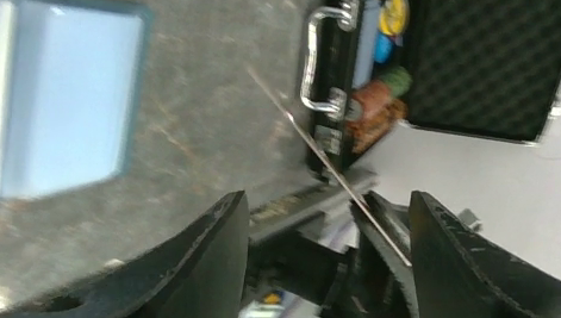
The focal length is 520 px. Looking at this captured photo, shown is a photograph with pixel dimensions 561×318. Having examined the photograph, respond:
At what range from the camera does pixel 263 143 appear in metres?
0.488

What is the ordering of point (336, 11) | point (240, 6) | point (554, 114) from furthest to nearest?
point (554, 114) > point (336, 11) > point (240, 6)

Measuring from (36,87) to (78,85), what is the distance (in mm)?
23

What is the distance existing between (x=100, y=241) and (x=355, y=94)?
318mm

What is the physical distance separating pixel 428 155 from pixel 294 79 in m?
0.386

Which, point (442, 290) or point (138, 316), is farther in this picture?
point (442, 290)

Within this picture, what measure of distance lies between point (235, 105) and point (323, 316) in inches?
9.75

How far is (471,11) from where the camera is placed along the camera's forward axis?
0.646 meters

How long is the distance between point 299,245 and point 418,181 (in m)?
0.323

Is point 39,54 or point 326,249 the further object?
point 326,249

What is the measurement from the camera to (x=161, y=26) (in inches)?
12.80

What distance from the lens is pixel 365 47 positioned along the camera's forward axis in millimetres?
543

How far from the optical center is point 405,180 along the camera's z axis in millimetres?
834

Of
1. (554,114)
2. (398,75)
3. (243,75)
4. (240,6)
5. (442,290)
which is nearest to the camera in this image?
(442,290)

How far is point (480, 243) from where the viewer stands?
10.1 cm

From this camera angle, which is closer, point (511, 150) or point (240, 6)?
point (240, 6)

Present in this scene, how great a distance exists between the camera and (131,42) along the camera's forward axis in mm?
294

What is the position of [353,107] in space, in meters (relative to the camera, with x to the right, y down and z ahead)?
(0.081, -0.056, 0.560)

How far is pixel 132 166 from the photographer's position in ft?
1.143

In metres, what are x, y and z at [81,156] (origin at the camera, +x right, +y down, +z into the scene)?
(-0.107, -0.002, 0.293)

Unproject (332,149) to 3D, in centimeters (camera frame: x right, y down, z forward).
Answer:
(5.7, -1.0, 54.6)

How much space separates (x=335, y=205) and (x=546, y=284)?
0.615 meters

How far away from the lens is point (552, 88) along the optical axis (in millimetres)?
665
